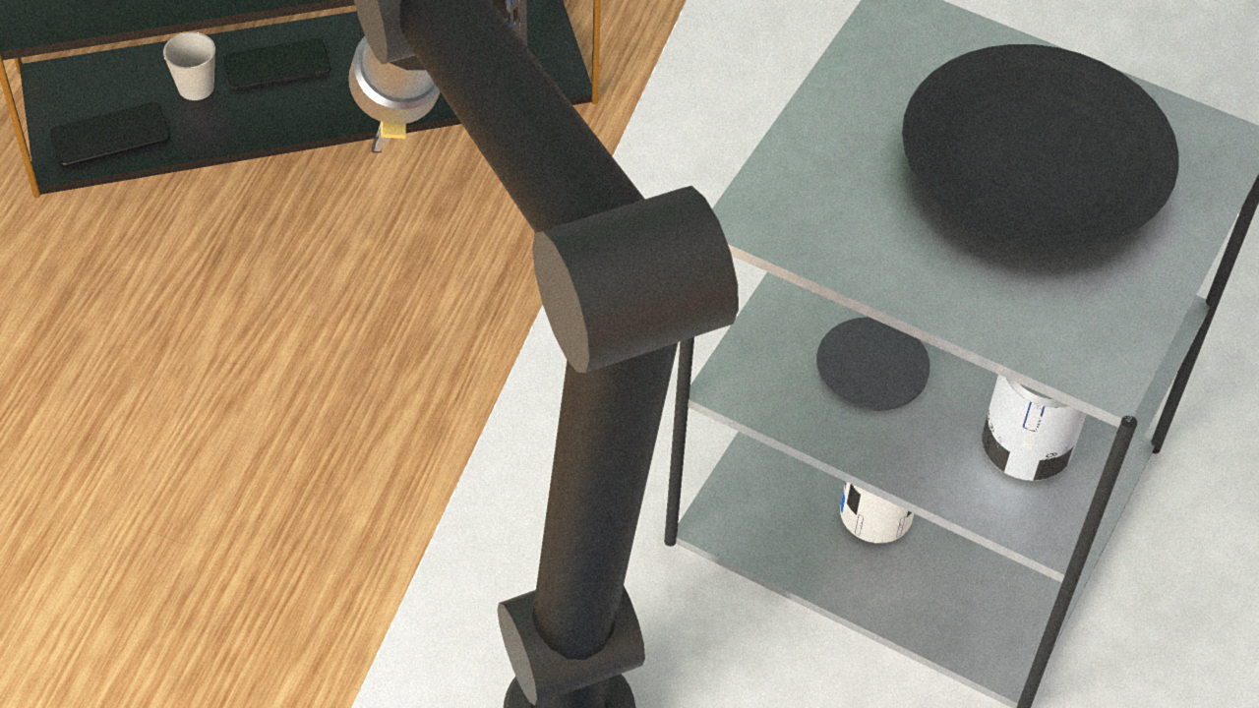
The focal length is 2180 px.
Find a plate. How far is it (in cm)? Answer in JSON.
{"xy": [1041, 147], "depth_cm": 168.0}
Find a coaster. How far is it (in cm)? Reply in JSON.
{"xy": [872, 365], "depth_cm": 181.4}
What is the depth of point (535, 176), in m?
1.312
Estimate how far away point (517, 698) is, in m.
1.833
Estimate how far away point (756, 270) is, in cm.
216.5
